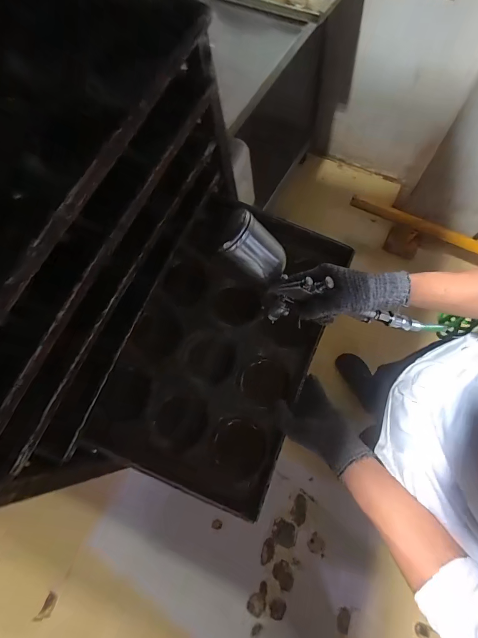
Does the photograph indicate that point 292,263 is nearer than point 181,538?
Yes

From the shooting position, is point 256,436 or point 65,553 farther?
point 65,553

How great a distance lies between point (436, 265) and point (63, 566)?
207.5 cm

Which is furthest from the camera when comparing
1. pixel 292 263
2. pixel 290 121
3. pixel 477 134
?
pixel 290 121

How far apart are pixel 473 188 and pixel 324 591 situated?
5.445 feet

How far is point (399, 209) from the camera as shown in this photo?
52.59 inches

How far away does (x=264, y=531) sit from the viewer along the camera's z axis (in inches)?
54.25

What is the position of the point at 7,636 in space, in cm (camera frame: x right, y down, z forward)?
(-81.5, 112.5, 132.5)

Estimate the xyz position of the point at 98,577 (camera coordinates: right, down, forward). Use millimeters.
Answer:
(-530, 993, 1380)

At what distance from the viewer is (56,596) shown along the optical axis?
1351 millimetres

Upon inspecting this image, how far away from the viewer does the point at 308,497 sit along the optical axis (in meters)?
1.31

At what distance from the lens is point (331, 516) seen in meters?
1.28

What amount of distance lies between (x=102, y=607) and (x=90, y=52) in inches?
69.22

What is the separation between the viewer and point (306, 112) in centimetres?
187.1

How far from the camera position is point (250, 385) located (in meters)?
0.60

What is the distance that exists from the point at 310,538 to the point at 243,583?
31.7cm

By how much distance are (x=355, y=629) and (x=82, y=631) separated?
1009mm

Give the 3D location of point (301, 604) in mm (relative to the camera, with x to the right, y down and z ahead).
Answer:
(245, 1036, 1238)

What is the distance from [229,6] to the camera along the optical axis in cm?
97.4

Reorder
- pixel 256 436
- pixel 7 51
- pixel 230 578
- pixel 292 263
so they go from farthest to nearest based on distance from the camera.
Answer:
1. pixel 230 578
2. pixel 292 263
3. pixel 256 436
4. pixel 7 51

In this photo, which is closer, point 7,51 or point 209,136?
point 7,51

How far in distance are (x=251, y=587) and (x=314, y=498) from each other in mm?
398

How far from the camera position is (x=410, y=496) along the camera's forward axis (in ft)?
1.38
